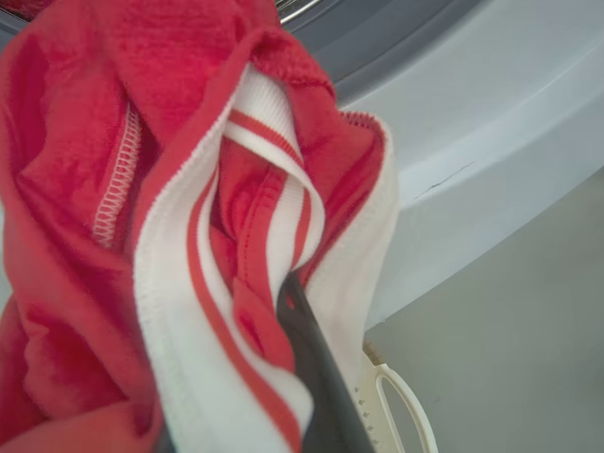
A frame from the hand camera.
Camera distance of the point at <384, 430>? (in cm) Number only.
28
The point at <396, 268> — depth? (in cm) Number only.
24
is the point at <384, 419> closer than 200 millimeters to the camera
no
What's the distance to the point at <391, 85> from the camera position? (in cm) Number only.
15
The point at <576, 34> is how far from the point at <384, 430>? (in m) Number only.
0.30
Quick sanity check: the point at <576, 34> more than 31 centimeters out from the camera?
no
